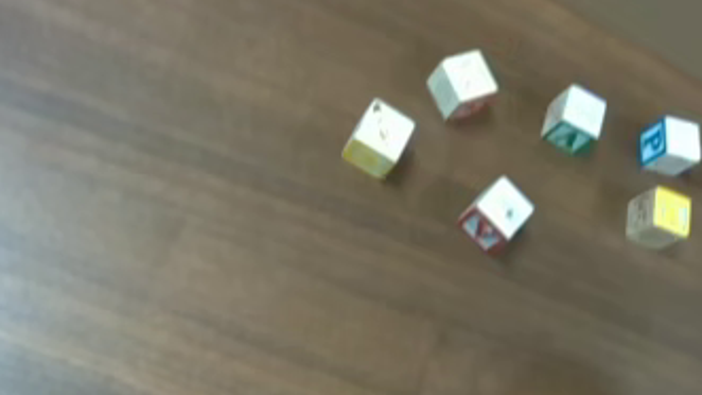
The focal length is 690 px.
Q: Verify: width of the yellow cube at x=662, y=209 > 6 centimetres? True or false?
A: False
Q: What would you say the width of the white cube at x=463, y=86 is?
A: About 3.9 centimetres
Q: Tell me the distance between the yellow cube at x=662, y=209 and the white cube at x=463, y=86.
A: About 16.1 centimetres
